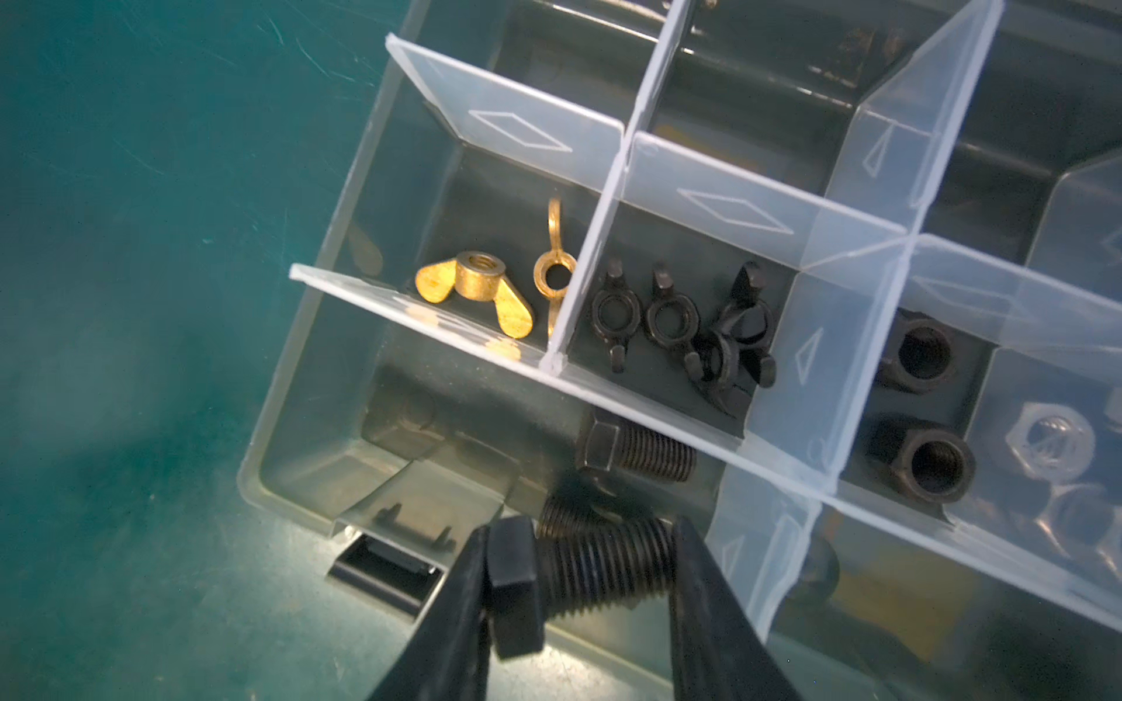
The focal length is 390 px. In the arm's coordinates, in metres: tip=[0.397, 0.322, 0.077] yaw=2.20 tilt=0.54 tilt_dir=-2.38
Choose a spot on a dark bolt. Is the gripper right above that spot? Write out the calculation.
Dark bolt: at (617, 444)
Going straight down, the gripper lands at: (578, 567)
Gap right in the picture ≈ 0.012 m
Gap up in the picture ≈ 0.021 m
Picture right, in the arm's axes = (cos(yaw), sin(yaw)) = (cos(2.20), sin(2.20)) = (-0.589, 0.808)
Picture up, in the arm's axes = (-sin(yaw), cos(yaw)) = (-0.808, -0.589)
Move = gap right · picture right + gap up · picture up = 0.012 · (-0.589, 0.808) + 0.021 · (-0.808, -0.589) = (-0.024, -0.003) m
Target = tip + move = (0.397, 0.322) + (-0.024, -0.003) = (0.373, 0.319) m
Length of the move = √((-0.024)² + (-0.003)²) = 0.024 m
Lined up (within 0.02 m)? 0.024 ≥ 0.02, so no
